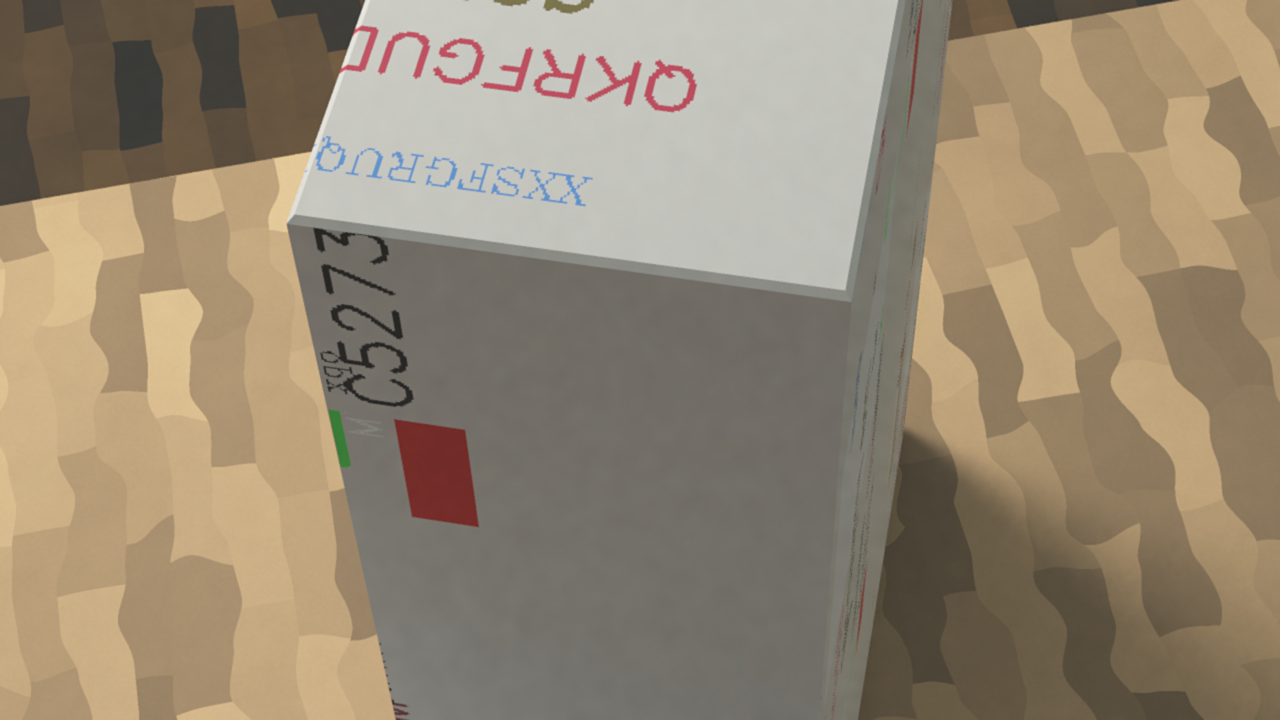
the spot at pixel (921, 204) range from camera (cm):
47.1
range to the spot at pixel (1016, 581) (cm):
57.8
the spot at pixel (307, 253) range from camera (cm):
26.7
the spot at pixel (216, 196) observed depth (cm):
65.2
